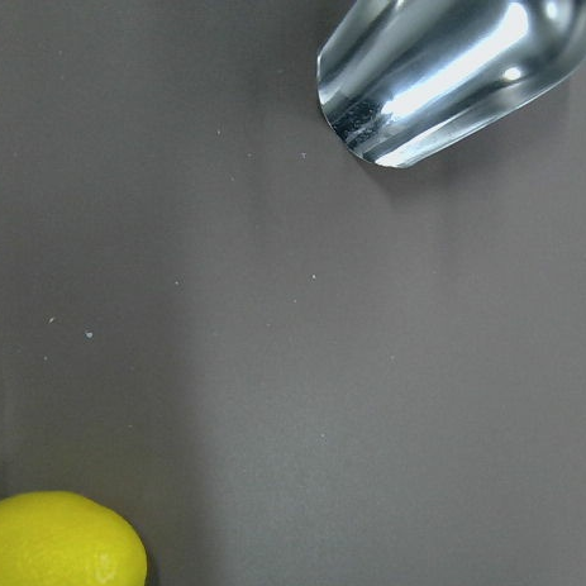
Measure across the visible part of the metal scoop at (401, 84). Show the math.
Real size ≈ 11.7 cm
Opposite edges: (317, 84), (558, 84)
Size in the image = 558 - 317 = 241 px
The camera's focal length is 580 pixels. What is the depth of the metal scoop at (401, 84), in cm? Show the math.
Depth = focal length × real size / size in the image = 580 × 11.7 / 241 = 28.2 cm
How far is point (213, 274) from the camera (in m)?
0.306
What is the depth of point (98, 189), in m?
0.295
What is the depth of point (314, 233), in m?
0.310
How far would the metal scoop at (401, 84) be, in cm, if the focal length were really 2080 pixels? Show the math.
Depth = focal length × real size / size in the image = 2080 × 11.7 / 241 = 101.0 cm
